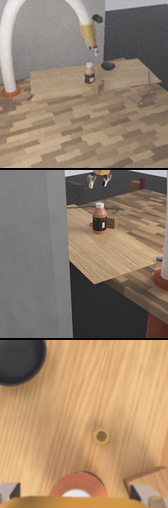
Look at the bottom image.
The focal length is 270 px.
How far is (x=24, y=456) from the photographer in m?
0.332

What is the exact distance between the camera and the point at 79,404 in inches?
13.35

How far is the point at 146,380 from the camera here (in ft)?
1.116

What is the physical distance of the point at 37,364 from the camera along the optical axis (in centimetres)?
33.8
